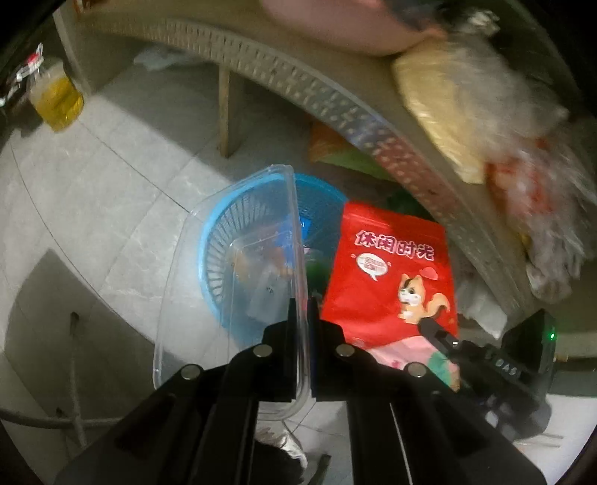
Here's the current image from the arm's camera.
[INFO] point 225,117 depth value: 14 in
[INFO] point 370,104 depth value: 7 in
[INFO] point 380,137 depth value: 8 in
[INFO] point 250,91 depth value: 22 in
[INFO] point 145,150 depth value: 18 in
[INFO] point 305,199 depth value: 14 in
